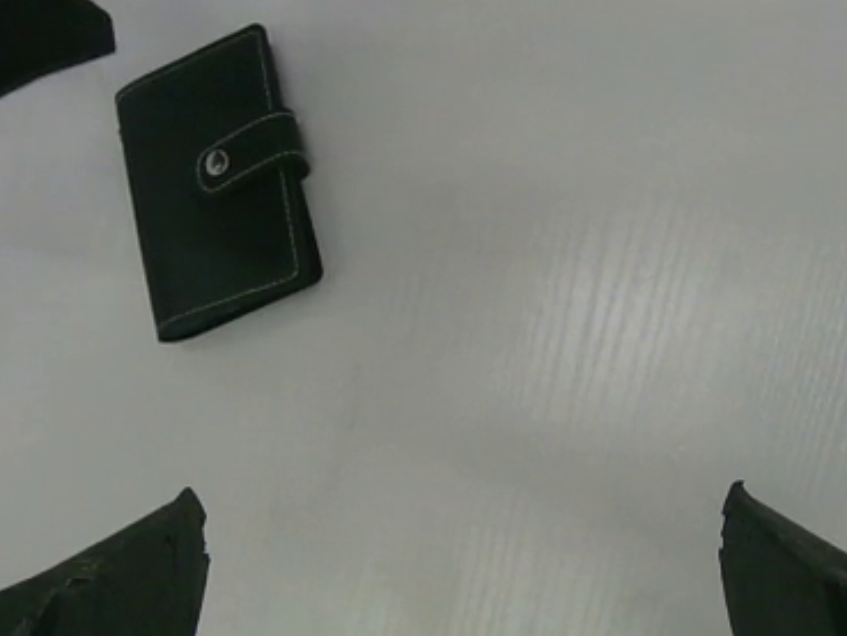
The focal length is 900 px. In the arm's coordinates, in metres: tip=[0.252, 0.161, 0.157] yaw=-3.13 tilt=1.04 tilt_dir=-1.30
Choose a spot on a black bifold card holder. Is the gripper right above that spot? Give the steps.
Black bifold card holder: at (212, 143)
Going straight down, the gripper lands at: (663, 510)
Gap right in the image ≈ -0.159 m
Gap up in the image ≈ 0.138 m
Image right, in the arm's axes = (cos(yaw), sin(yaw)) = (cos(-3.13), sin(-3.13)) = (-1.000, -0.012)
Image up, in the arm's axes = (-sin(yaw), cos(yaw)) = (0.012, -1.000)
Move = gap right × image right + gap up × image up = -0.159 × (-1.000, -0.012) + 0.138 × (0.012, -1.000) = (0.161, -0.136) m
New position = tip + move = (0.252, 0.161) + (0.161, -0.136) = (0.413, 0.025) m
Length of the move = √(0.161² + (-0.136)²) = 0.211 m
Lined up (within 0.02 m)? 0.211 ≥ 0.02, so no
